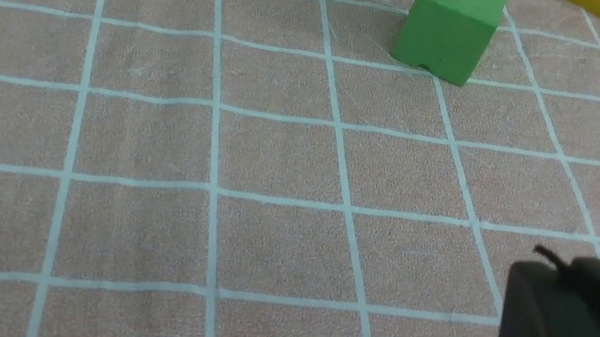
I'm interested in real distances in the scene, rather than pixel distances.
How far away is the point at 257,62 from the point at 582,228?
0.136m

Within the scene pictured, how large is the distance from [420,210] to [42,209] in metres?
0.127

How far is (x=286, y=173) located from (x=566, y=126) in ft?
0.433

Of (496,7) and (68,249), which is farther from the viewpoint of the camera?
(496,7)

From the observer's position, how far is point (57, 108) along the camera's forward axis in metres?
0.249

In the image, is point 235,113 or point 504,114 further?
point 504,114

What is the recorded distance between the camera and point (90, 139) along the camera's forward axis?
0.245m

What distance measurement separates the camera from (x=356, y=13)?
1.084ft

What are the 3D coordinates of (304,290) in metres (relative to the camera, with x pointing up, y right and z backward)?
(-0.037, 0.001, -0.232)

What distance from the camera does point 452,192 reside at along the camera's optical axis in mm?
277

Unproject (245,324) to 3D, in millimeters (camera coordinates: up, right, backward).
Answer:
(-45, -16, -219)

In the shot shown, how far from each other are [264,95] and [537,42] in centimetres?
14.7

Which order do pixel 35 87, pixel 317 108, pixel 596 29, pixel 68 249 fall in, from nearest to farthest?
pixel 68 249 < pixel 35 87 < pixel 317 108 < pixel 596 29

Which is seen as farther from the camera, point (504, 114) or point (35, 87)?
point (504, 114)

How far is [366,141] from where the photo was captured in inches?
11.09

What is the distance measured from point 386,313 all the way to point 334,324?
0.060 ft

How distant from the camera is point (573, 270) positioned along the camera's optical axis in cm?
11.2

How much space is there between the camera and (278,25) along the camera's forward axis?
0.311m

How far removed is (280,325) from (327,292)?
20mm

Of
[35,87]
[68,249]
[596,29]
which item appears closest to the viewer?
[68,249]

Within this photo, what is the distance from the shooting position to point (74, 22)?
278mm

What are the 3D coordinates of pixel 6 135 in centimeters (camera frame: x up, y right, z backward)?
(1.1, -9.4, -23.6)

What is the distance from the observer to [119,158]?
243 millimetres
